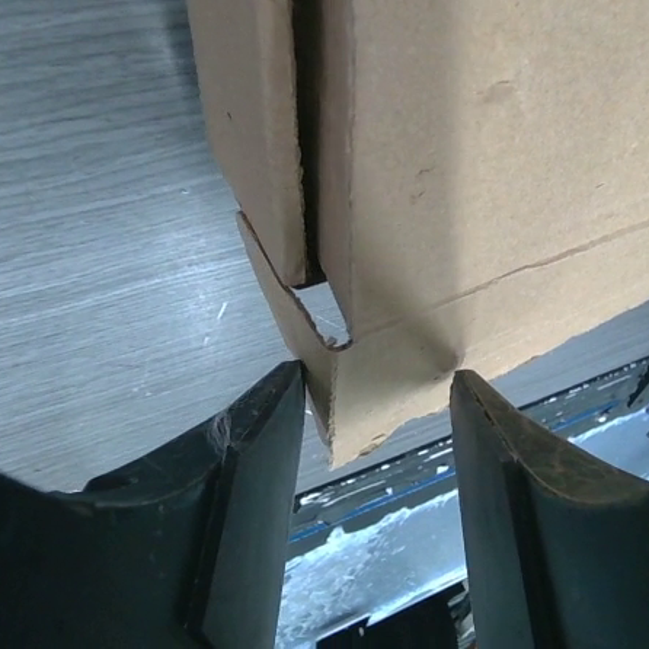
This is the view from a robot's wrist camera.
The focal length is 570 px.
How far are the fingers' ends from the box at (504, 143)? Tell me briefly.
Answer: 71 mm, roughly.
